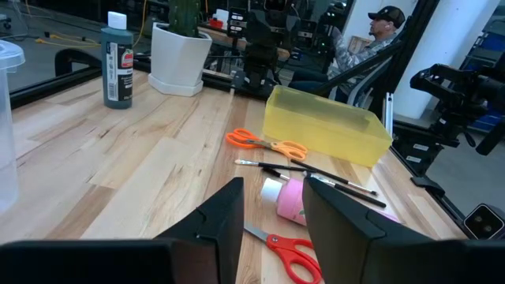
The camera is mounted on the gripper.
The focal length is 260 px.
Q: Would moving the gripper 9.3 cm in its pointing direction leave it still before the white cap at column 272, row 186? (Y/N)
A: Y
